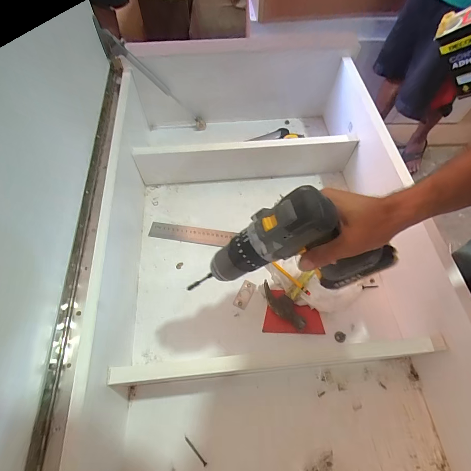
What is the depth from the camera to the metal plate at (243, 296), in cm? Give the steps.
Opposite edges: (251, 282), (238, 308)
True size parallel to the image plane ≈ 5.8 cm
Apparent size = sqrt((251 - 238)^2 + (308 - 282)^2) = 29 px
Focal length ≈ 280 px
Distance from the camera = focal length * true size / apparent size = 280 * 5.8 / 29 = 56.0 cm
